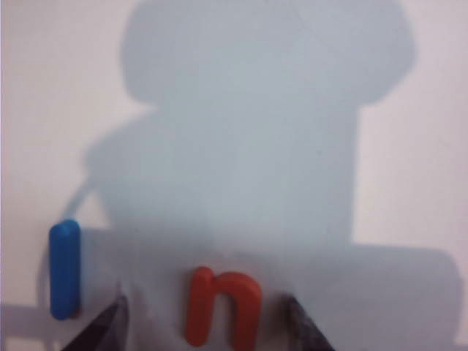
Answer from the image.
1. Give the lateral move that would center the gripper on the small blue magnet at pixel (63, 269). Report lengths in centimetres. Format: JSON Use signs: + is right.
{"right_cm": -4.4}
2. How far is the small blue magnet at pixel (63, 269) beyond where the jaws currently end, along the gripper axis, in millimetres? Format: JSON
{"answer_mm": 9}
